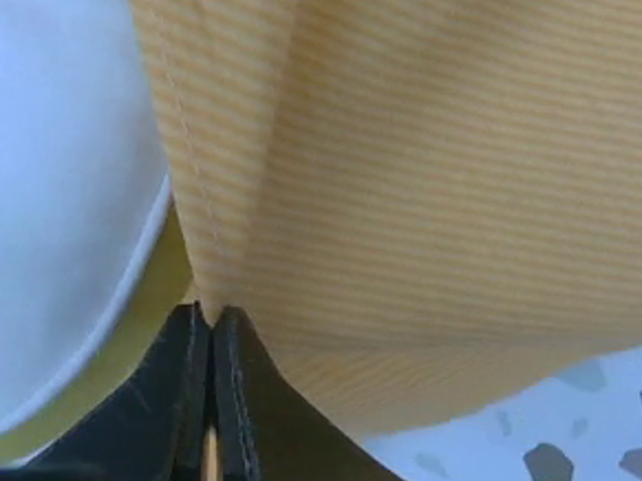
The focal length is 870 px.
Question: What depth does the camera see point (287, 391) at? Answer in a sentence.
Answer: Looking through the camera, point (287, 391) is about 0.102 meters away.

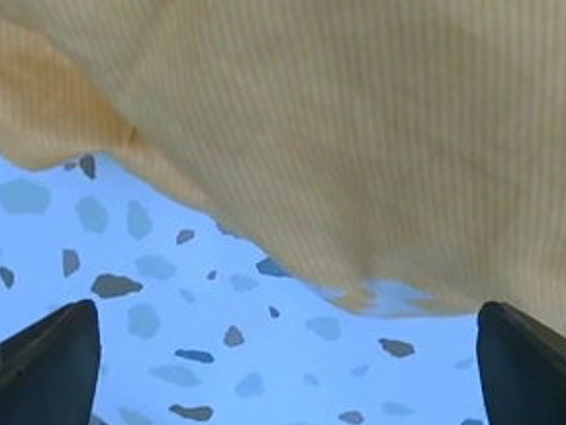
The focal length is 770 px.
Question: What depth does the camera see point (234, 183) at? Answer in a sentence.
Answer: Looking through the camera, point (234, 183) is about 0.206 meters away.

